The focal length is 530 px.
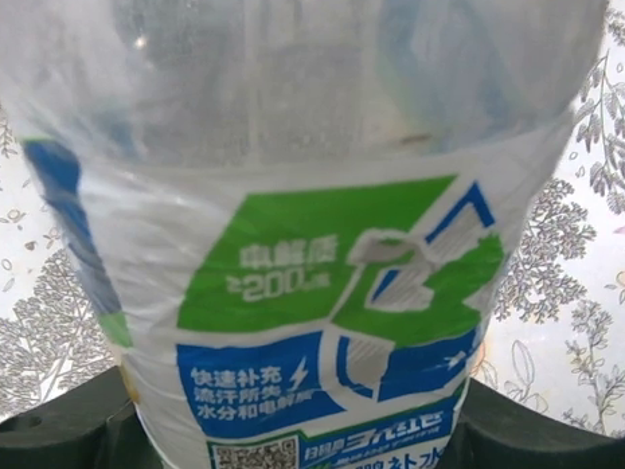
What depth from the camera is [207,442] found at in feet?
0.204

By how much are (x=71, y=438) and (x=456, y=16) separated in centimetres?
6.2

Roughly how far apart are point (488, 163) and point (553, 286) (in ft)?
0.763

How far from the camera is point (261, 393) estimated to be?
56 millimetres

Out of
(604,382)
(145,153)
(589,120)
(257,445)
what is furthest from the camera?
(589,120)

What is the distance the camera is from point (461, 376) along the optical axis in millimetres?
67

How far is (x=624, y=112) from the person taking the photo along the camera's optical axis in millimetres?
299

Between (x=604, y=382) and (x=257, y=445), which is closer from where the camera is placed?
(x=257, y=445)

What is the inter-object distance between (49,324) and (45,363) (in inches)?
0.78

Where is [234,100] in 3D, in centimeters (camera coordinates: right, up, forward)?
(-0.6, 1.1, 4.2)

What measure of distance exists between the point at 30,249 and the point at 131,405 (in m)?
0.233

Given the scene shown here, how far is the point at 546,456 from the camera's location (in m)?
0.053

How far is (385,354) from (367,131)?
0.026 metres

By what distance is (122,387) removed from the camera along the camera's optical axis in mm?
88

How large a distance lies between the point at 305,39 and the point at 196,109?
0.010 metres

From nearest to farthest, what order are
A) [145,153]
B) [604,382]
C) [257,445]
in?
[145,153], [257,445], [604,382]

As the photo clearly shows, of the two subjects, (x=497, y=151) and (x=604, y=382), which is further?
(x=604, y=382)

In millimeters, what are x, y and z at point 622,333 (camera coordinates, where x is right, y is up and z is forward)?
(144, -46, 244)

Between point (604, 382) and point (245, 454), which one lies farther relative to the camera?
point (604, 382)

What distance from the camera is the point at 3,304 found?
0.864 feet

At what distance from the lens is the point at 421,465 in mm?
77

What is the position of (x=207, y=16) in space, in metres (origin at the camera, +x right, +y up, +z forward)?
(-0.008, 0.017, 0.042)

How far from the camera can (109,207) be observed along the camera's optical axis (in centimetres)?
4.4
